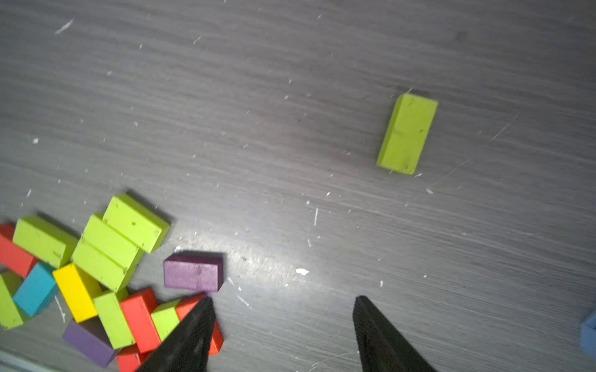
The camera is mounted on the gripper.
Looking down the gripper's axis, the fingertips are behind the lone lime green block at pixel column 407, row 133 by 11.4 cm.
The lateral correction needed for the lone lime green block at pixel column 407, row 133 is to the right.
The TCP, moving up or down in the tool frame to center on the lone lime green block at pixel column 407, row 133, needs to go 4.7 cm up.
